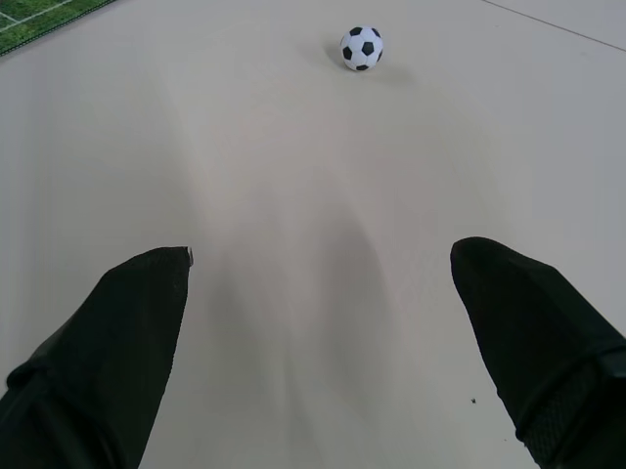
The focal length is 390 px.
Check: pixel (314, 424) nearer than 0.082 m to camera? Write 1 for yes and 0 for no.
0

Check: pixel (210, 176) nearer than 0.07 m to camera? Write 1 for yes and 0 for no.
0

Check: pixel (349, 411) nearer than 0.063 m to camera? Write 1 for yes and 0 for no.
0

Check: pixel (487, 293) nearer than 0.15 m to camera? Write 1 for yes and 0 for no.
1

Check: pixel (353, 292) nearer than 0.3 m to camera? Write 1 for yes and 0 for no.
1

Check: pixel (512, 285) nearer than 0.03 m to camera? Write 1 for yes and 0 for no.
0

